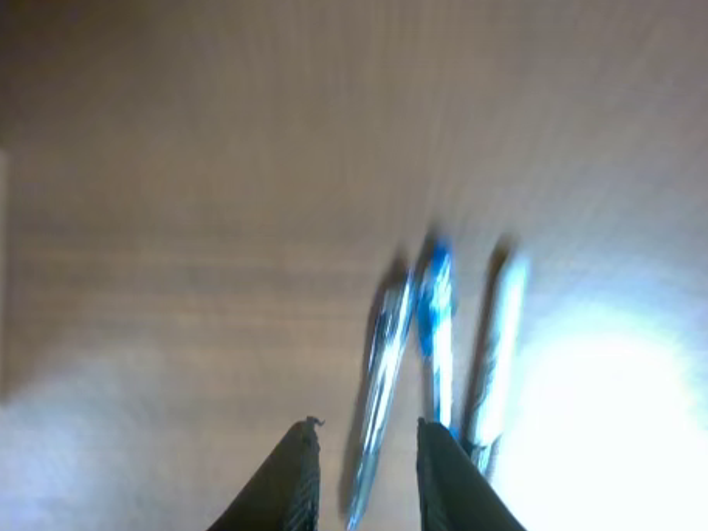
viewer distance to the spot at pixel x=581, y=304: 219 mm
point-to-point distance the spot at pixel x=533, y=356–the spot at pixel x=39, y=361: 235 mm
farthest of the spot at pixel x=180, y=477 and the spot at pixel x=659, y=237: the spot at pixel x=180, y=477
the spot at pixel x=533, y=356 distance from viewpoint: 228 mm
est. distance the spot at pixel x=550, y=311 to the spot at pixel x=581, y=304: 14 mm
